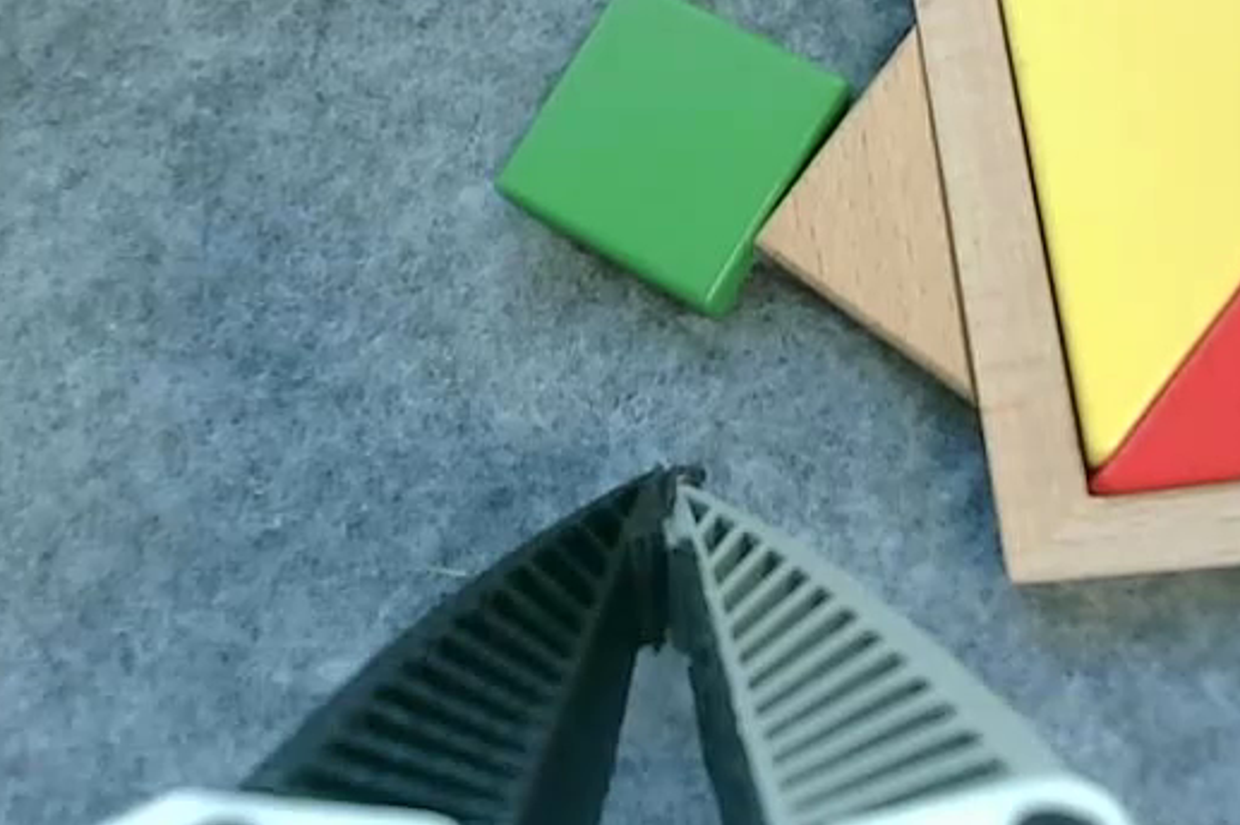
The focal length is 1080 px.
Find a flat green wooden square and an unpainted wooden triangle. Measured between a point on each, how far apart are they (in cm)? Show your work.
Flat green wooden square: pixel (675, 135), depth ≈ 14.5 cm
Unpainted wooden triangle: pixel (876, 224), depth ≈ 13.8 cm
Offset in the image plane ≈ 2.9 cm
Depth offset = 14.5 − 13.8 = 0.7 cm
Straight-line distance = √(offset in the image plane² + depth offset²) = √(2.9² + 0.7²) = 3.0 cm
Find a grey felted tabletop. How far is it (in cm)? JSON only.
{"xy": [219, 125], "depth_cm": 17.9}
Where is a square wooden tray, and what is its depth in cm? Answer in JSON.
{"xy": [1020, 461], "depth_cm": 12.8}
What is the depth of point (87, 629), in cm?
16.8
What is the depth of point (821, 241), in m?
0.139
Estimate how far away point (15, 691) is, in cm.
17.0
